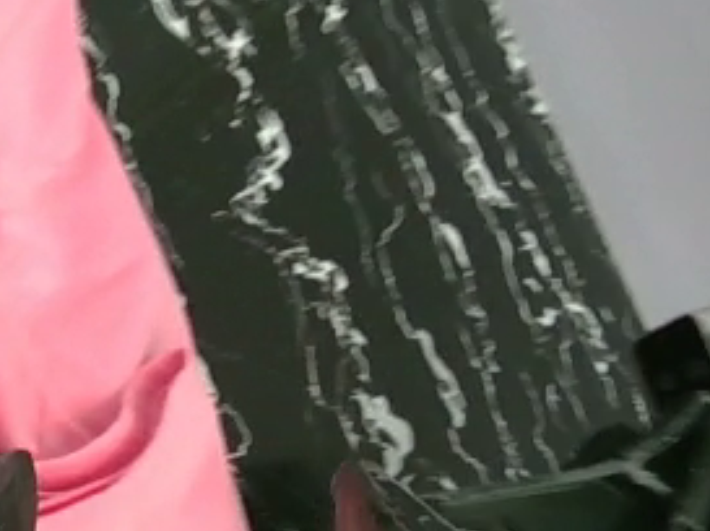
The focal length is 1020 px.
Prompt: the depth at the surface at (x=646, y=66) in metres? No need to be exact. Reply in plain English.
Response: It's roughly 0.69 metres from the lens.

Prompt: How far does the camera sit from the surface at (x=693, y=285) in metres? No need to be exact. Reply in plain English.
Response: Looks like 0.70 metres.

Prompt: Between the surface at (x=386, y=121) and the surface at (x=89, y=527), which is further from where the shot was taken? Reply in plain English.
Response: I think the surface at (x=386, y=121).

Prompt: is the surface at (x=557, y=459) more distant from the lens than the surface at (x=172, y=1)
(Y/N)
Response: Y

